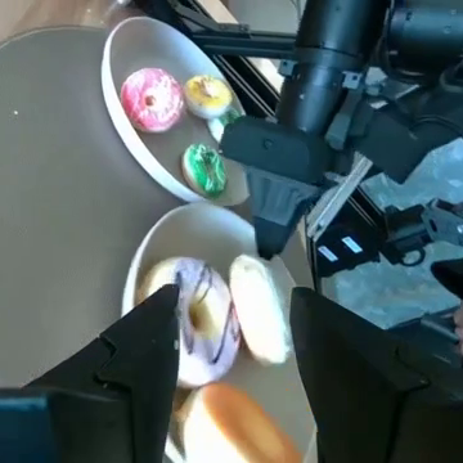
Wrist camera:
- Should a stitched panorama frame go on the left or right edge to reveal more space on the side of the gripper opposite the pink-iced donut at (149, 90)?
[1] right [2] left
- [1]
- If y increases upward from the bottom of the image, is the y of the pink-iced donut at (149, 90) minus the y of the lilac donut at (207, 317) negative or positive?
[1] negative [2] positive
- [2]
